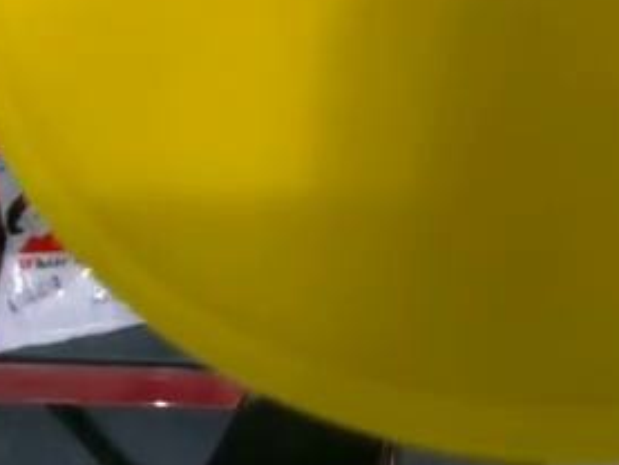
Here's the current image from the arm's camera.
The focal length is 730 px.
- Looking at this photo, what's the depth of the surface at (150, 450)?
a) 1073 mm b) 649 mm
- a)
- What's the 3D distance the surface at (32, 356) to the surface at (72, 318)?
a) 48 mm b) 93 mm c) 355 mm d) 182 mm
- a)
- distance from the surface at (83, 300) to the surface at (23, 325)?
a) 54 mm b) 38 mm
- a)
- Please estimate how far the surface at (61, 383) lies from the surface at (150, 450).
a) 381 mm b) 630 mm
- a)
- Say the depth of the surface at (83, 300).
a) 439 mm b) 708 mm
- b)
